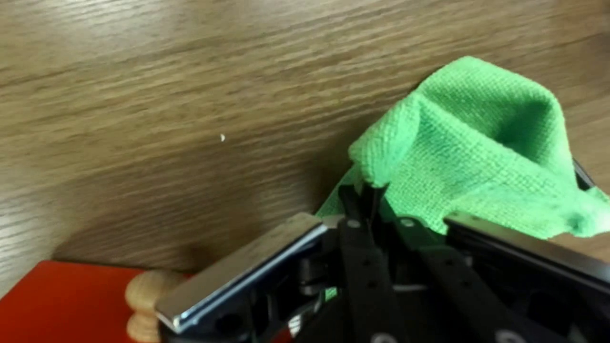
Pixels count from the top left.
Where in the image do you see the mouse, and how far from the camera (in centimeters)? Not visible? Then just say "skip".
skip
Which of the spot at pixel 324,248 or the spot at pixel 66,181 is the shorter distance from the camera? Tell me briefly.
The spot at pixel 324,248, it seems.
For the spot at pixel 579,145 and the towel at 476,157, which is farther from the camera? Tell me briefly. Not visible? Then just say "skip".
My answer is the spot at pixel 579,145.
